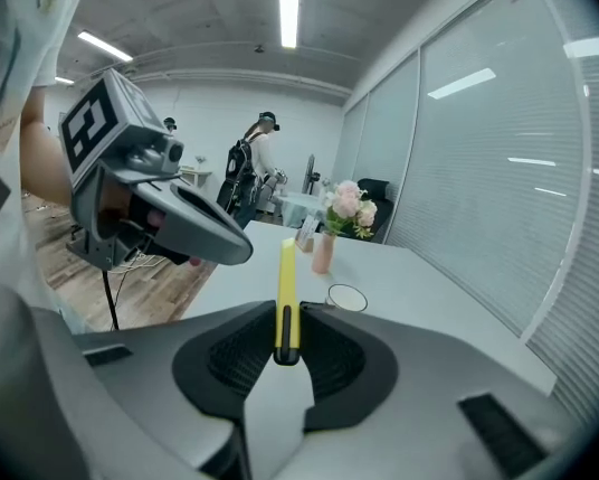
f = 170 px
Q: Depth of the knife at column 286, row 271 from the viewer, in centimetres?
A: 13.6 cm.
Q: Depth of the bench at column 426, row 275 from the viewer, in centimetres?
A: 69.4 cm.
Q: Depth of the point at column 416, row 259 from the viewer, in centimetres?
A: 88.0 cm.
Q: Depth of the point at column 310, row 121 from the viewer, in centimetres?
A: 290.8 cm.
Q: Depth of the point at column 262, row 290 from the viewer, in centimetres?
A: 42.5 cm.
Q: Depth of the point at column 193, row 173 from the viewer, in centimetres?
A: 284.5 cm.
